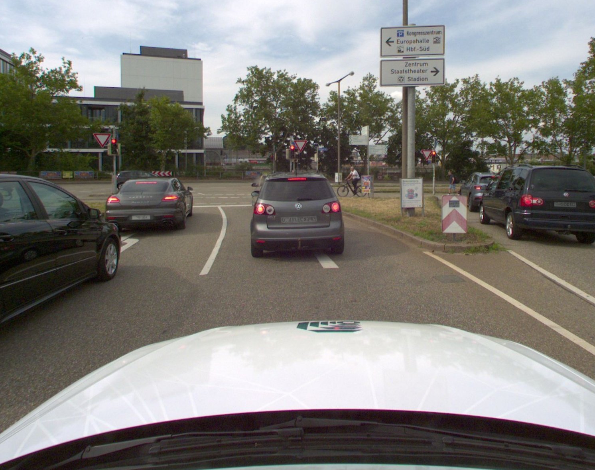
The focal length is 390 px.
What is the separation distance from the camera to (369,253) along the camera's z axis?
23.8 ft

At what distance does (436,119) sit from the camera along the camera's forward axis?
157 feet

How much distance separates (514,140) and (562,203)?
53.0 metres

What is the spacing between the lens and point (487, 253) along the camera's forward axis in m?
7.05

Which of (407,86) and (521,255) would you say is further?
(407,86)

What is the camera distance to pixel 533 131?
4921 cm

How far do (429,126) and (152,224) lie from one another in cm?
4578

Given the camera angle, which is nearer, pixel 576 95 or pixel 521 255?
pixel 521 255

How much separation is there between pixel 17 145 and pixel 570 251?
45239 millimetres

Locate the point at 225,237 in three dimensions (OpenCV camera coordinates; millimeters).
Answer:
(-1673, 26, 9383)

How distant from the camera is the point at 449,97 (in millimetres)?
48189

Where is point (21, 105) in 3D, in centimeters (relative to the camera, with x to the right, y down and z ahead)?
(-2464, -1154, 3514)

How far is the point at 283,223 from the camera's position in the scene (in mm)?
6858

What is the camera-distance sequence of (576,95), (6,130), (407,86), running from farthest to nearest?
(576,95)
(6,130)
(407,86)

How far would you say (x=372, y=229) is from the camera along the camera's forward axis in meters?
10.0

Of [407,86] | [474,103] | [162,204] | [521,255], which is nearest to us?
[521,255]

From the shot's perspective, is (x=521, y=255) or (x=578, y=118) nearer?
(x=521, y=255)

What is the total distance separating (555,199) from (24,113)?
42.8m

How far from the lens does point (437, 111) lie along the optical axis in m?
47.2

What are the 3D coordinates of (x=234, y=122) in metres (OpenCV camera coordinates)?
(-7.16, -12.93, 43.95)

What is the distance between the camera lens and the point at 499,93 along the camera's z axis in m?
50.9

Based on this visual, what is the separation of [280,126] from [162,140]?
40.8 feet

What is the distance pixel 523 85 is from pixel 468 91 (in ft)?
31.0
